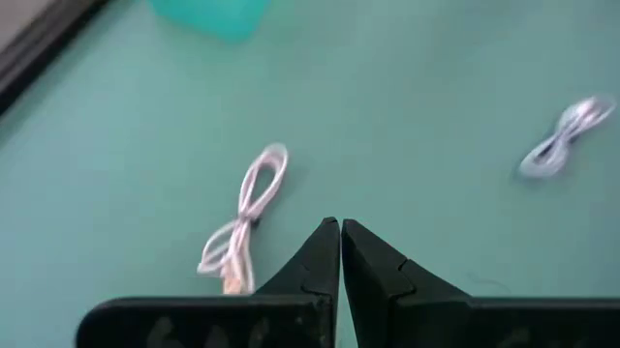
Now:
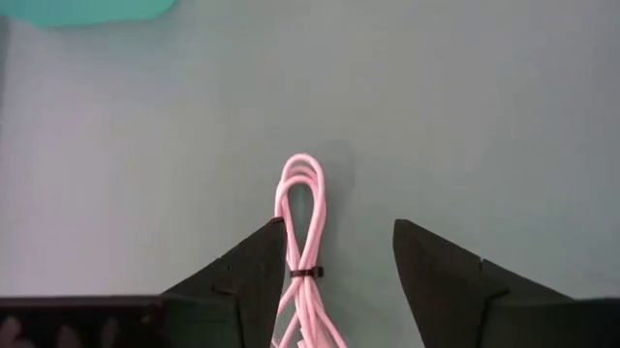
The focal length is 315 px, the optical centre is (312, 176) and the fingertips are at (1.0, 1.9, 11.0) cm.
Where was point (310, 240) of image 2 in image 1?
[261, 199]
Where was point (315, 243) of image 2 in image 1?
[263, 202]
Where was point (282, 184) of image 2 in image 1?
[257, 160]
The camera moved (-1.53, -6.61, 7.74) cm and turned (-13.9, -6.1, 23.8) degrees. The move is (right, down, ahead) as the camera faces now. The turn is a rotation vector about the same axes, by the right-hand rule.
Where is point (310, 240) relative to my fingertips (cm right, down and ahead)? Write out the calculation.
In image 1: (261, 199)
Lens distortion: small
With the camera's turn undone = (261, 199) rotated by (13.9, 6.1, -23.8) degrees = (292, 136)
Parallax in y = 136 - 240 = -104 px
Pixels from centre = 136 - 176 = -40 px
Depth = (focal length * move down - pixels from centre * move ahead) / parallax = (315 * (-6.61) - (-40) * 7.74) / (-104) = (-2082.15 - (-309.6)) / (-104) = -1772.55 / (-104) = 17.0 cm
Right of the camera = (x - centre x) * depth / focal length = (310 - 312) * 17.0 / 315 = -0.1 cm
Down from the camera = (y - centre y) * depth / focal length = (240 - 176) * 17.0 / 315 = 3.5 cm
From the fingertips = (right, down, depth) - fingertips = (-0.1, 3.5, 17.0) - (1.0, 1.9, 11.0) = (-1.1, 1.6, 6.0) cm
Is that point where the fingertips would close? no
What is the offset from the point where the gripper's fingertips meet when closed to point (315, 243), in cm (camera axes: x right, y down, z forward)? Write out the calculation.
In image 1: (263, 202)
Lens distortion: small
With the camera's turn undone = (263, 202) rotated by (13.9, 6.1, -23.8) degrees = (295, 138)
Parallax in y = 138 - 243 = -105 px
Pixels from centre = 138 - 176 = -38 px
Depth = (focal length * move down - pixels from centre * move ahead) / parallax = (315 * (-6.61) - (-38) * 7.74) / (-105) = (-2082.15 - (-294.12)) / (-105) = -1788.03 / (-105) = 17.0 cm
Right of the camera = (x - centre x) * depth / focal length = (315 - 312) * 17.0 / 315 = 0.2 cm
Down from the camera = (y - centre y) * depth / focal length = (243 - 176) * 17.0 / 315 = 3.6 cm
From the fingertips = (right, down, depth) - fingertips = (0.2, 3.6, 17.0) - (1.0, 1.9, 11.0) = (-0.8, 1.7, 6.0) cm
Is that point where the fingertips would close? no
